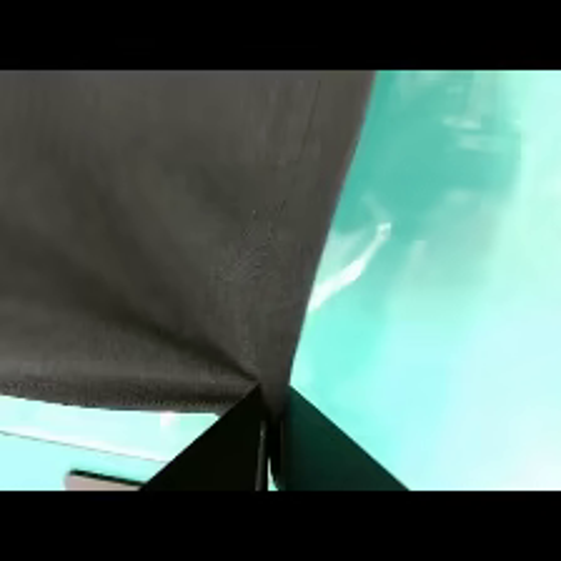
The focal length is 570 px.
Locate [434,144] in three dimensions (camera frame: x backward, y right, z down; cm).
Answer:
(-21.1, 7.0, -6.2)

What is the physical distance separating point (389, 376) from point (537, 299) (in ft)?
0.230

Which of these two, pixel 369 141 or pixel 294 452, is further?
pixel 369 141

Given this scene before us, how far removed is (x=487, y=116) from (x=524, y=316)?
84 millimetres

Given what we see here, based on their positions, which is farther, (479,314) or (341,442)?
(479,314)

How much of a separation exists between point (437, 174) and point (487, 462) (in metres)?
0.146

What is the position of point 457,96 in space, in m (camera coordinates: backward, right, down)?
(-0.202, 0.075, -0.076)

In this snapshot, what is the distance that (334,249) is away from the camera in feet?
0.784

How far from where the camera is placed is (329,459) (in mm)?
116

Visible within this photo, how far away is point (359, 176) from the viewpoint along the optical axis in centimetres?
22.2

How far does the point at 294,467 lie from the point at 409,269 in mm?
141

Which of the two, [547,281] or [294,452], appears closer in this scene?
[294,452]

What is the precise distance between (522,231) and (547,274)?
0.021 m

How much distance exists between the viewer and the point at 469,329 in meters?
0.245

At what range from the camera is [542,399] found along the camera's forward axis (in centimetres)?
25.5

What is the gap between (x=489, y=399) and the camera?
26.1cm

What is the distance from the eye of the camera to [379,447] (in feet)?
0.939

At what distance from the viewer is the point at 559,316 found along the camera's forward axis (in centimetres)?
23.5

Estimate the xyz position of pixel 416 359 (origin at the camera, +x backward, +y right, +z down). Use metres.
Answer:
(-0.258, 0.078, 0.021)

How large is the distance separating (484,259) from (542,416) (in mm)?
84

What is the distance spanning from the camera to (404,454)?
0.937 ft
